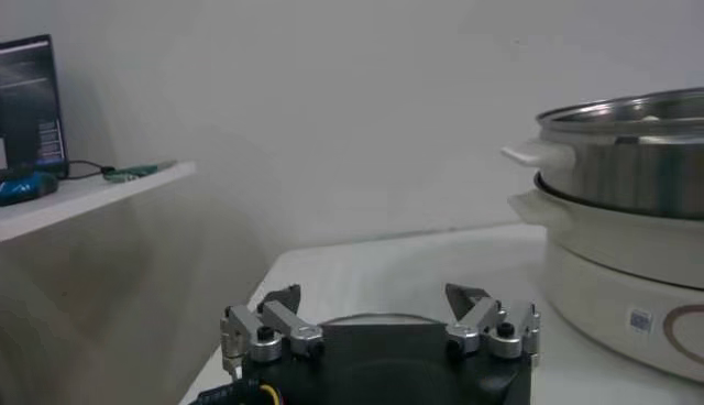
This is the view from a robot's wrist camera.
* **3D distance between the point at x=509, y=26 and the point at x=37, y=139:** 0.866 m.
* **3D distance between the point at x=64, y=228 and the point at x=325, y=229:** 0.588 m.
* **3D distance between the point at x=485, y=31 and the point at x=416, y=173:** 0.269 m.
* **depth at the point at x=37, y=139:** 0.658 m.
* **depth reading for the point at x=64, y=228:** 0.794 m.
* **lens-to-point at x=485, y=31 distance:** 0.612 m.
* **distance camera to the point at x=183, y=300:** 0.810 m.
